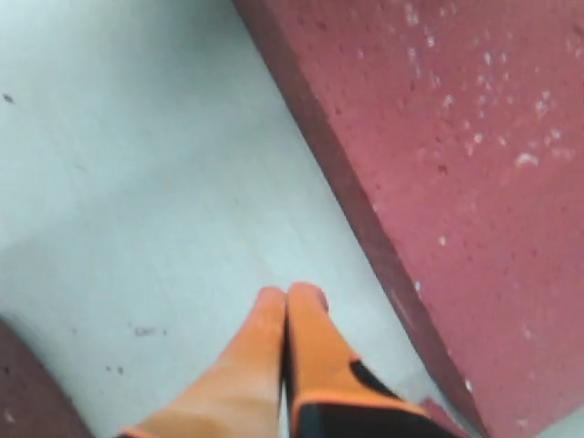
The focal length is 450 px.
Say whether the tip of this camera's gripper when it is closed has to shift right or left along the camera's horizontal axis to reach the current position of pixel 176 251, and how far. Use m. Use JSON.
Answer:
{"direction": "left", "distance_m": 0.043}

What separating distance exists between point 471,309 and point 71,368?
143 mm

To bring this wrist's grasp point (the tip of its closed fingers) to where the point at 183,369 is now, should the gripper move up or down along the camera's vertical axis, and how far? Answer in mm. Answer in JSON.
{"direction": "down", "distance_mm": 33}

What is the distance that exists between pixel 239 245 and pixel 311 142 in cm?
4.9

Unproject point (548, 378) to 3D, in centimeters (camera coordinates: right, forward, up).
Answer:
(8.1, 14.2, -5.6)

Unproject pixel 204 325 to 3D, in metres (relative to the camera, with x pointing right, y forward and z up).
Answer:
(-0.033, 0.175, -0.048)

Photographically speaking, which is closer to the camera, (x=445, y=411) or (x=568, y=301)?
(x=568, y=301)

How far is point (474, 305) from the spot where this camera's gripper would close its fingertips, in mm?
60

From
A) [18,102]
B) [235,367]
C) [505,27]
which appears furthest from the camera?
[18,102]

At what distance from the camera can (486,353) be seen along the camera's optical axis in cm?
13.9

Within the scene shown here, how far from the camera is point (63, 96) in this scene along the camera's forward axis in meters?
0.17

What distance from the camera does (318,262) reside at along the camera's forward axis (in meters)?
0.18

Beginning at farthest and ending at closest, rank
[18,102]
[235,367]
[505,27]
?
[18,102] > [505,27] > [235,367]

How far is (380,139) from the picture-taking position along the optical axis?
13.5 cm

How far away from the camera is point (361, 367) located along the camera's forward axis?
8.0cm

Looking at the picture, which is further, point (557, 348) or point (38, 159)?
point (38, 159)

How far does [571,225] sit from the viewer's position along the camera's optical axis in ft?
0.47

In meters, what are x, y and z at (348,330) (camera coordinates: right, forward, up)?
(0.023, 0.182, -0.053)

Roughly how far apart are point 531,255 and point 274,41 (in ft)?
0.34

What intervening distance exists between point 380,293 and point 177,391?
0.09 meters

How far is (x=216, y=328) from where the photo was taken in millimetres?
175

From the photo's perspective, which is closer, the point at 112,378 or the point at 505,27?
the point at 505,27

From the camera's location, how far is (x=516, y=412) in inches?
5.52

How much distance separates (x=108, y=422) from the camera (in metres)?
0.17

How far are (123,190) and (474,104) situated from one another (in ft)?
0.41

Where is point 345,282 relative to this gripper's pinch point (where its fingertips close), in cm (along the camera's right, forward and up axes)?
(2.3, 6.1, -0.1)
